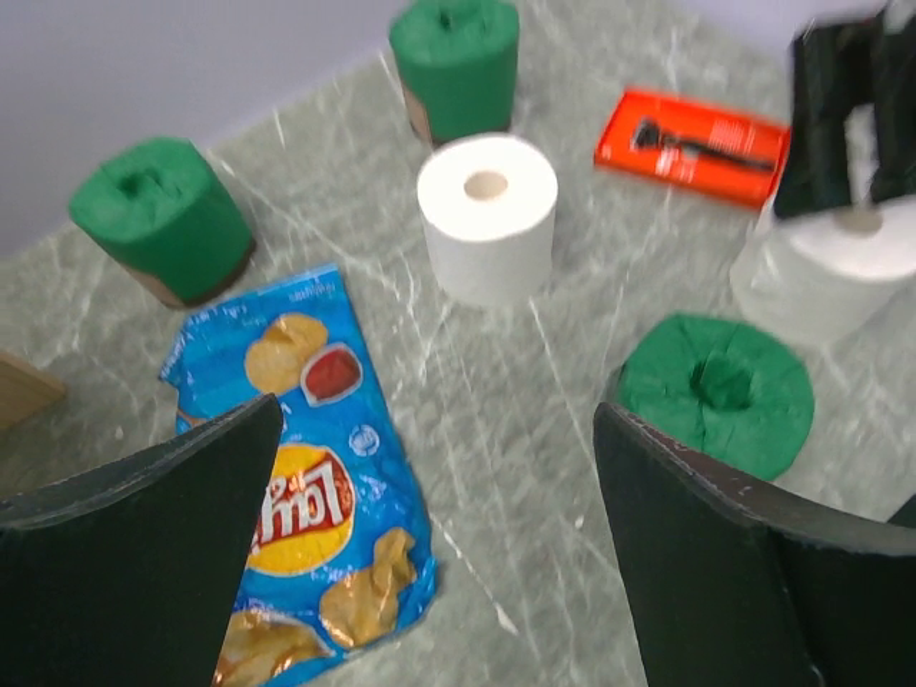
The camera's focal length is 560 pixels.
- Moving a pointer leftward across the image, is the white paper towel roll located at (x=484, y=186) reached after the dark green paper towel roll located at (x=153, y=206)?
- no
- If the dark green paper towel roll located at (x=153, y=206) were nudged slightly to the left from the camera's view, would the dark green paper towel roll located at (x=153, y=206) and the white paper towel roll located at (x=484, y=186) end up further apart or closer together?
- further apart
